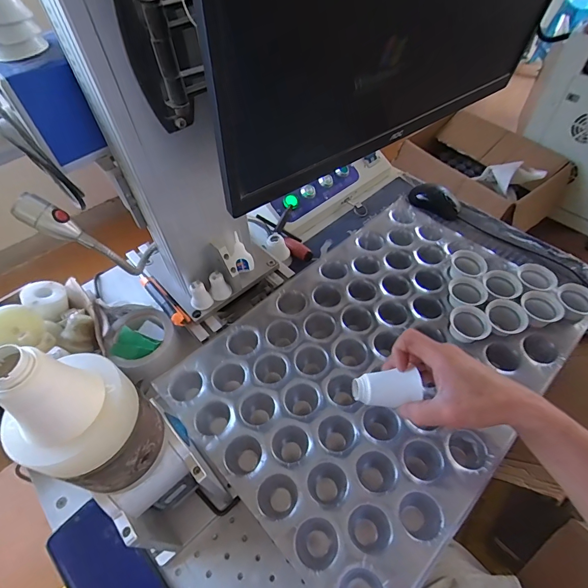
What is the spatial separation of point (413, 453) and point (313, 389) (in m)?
0.144

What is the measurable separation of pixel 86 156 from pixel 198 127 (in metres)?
0.141

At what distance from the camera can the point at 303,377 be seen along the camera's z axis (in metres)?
0.491

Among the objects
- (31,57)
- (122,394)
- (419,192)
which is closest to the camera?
(122,394)

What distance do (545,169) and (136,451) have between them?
186.3 centimetres

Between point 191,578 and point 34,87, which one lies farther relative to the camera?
point 191,578

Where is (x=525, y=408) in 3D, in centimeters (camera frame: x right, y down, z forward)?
(21.8, 10.8, 34.3)

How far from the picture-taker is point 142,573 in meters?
0.397

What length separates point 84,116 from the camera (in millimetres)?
393

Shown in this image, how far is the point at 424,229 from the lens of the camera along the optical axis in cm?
68.6

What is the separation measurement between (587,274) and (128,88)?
77.3 centimetres

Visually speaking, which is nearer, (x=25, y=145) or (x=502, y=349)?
(x=25, y=145)

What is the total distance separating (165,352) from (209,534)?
23.3cm

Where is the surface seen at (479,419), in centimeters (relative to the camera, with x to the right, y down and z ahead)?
(17.4, 11.8, 34.3)

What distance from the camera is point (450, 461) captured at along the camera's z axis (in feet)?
1.397

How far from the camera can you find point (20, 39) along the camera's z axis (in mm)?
359

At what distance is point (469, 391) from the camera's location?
34.8cm

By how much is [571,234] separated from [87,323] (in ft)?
7.281

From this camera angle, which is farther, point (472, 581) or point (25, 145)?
point (472, 581)

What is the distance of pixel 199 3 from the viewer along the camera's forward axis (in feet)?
0.789

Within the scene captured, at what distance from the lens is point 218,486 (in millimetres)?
412

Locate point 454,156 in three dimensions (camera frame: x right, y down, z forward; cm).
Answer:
(81.2, -69.6, 184.8)

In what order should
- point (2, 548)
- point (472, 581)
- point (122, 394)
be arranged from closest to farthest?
point (122, 394), point (472, 581), point (2, 548)
